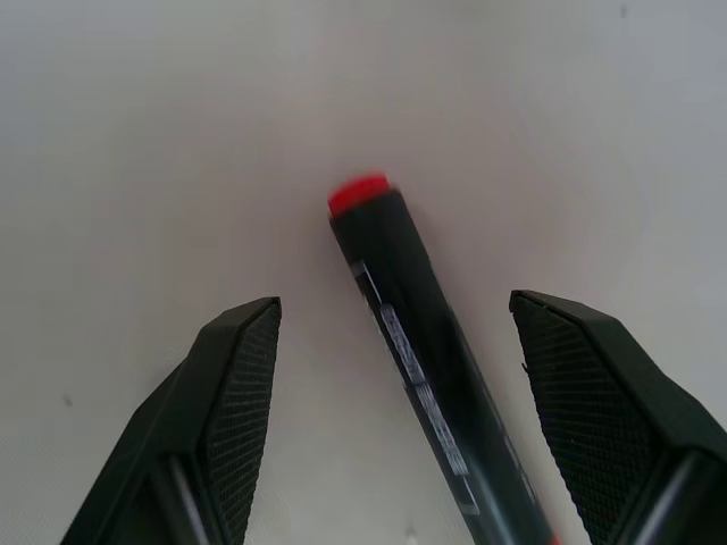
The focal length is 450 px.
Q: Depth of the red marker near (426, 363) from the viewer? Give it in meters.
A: 0.108
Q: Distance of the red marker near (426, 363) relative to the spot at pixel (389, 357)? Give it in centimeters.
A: 1.5
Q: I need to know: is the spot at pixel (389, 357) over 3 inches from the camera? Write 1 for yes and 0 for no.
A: 1
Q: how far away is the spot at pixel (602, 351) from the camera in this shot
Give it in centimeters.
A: 6.8
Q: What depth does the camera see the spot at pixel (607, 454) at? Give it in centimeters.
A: 6.6
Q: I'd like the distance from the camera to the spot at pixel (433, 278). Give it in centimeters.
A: 11.3
